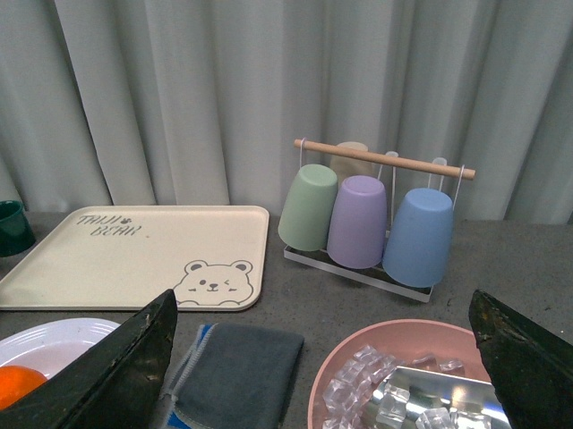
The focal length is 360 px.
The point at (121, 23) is 0.334 m above the table.
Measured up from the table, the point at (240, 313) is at 0.000 m.
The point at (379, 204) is 0.145 m above the table.
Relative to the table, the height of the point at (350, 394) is 0.077 m.
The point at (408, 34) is 0.314 m above the table.
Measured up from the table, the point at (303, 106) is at 0.211 m.
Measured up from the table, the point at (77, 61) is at 0.286 m.
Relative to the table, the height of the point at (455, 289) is 0.000 m.
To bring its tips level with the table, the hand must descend 0.279 m.
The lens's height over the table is 0.350 m.
